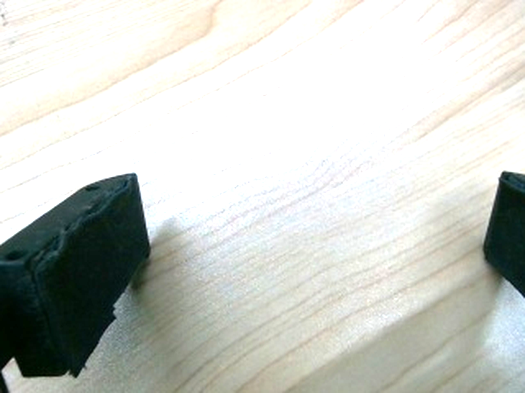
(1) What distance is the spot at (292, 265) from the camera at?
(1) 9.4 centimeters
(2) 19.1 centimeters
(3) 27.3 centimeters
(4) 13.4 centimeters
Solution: (1) 9.4 centimeters
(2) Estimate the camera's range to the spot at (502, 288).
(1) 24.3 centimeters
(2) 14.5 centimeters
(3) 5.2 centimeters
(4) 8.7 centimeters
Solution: (4) 8.7 centimeters
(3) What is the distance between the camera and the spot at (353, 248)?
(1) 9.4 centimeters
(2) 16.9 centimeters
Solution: (1) 9.4 centimeters
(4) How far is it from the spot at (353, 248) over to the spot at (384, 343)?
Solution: 2.5 centimeters
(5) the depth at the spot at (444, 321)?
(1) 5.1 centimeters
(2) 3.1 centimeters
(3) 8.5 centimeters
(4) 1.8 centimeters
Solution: (3) 8.5 centimeters
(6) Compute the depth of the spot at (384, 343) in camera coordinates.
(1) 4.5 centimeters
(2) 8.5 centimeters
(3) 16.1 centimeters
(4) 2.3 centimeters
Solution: (2) 8.5 centimeters
